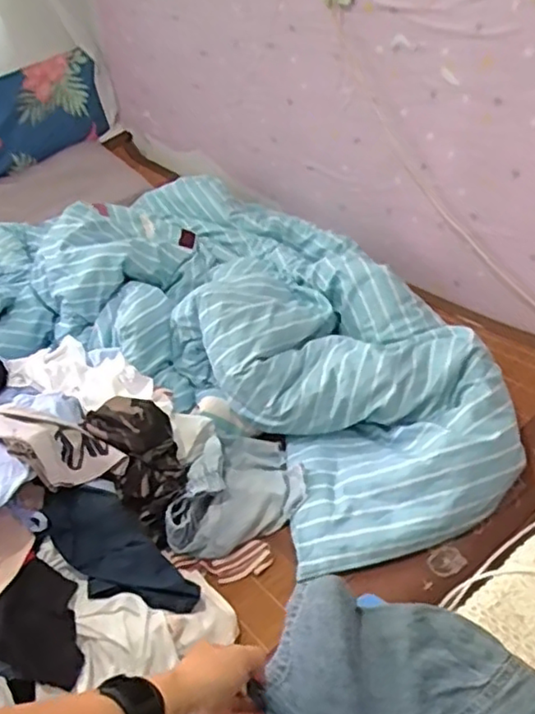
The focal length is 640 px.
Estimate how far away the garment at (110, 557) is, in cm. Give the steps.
Edges: (65, 489), (174, 613)
True size ≈ 25.5 cm
Size in pixels = √((174 − 65)² + (613 − 489)²) = 165 px
Distance from the camera = focal length × true size ÷ size in pixels = 640 × 25.5 ÷ 165 = 98.9 cm
